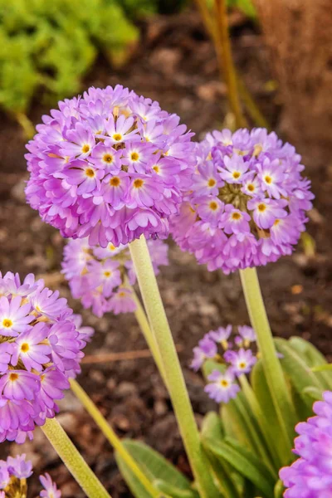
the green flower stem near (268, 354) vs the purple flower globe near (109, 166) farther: The green flower stem
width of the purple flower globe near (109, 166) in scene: 6.7 cm
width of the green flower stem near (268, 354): 0.7 cm
